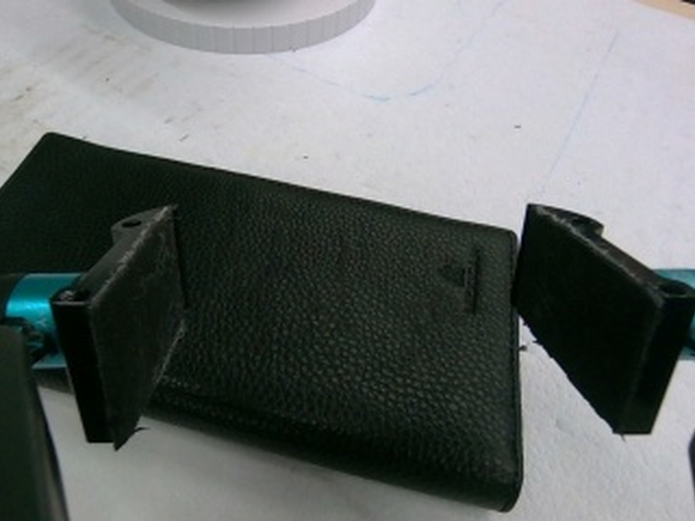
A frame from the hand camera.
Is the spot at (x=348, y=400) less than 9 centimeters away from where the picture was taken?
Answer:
no
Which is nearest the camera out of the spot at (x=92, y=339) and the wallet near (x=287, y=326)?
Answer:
the spot at (x=92, y=339)
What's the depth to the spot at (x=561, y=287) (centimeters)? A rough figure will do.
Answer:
approx. 10 centimeters
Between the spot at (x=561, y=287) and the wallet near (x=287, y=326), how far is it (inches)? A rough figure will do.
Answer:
approx. 3 inches
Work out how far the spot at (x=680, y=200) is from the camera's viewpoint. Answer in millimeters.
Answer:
approx. 215 millimeters
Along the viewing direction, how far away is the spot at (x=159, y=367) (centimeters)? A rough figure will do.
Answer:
approx. 9 centimeters
